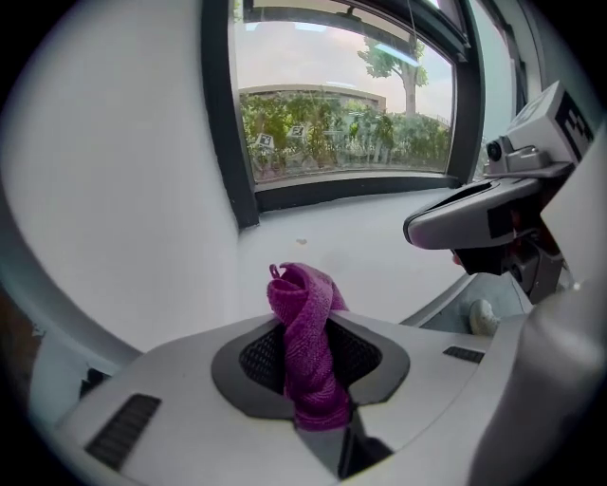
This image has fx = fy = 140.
> Under 210 mm from the camera, the point at (x=358, y=191)?
nope
> Of the point at (x=175, y=257) and the point at (x=395, y=134), which has the smaller depth?
the point at (x=175, y=257)
> Can you tell how far the point at (x=250, y=223) is from the camera?
around 273 mm
> Estimate, in the real 3D scene, the distance from the point at (x=410, y=288) to the point at (x=212, y=237).
around 258 mm
> How far away does the point at (x=405, y=150) sit from the point where this was shot?
around 412 mm
> Say the depth of the point at (x=212, y=237).
around 155 mm
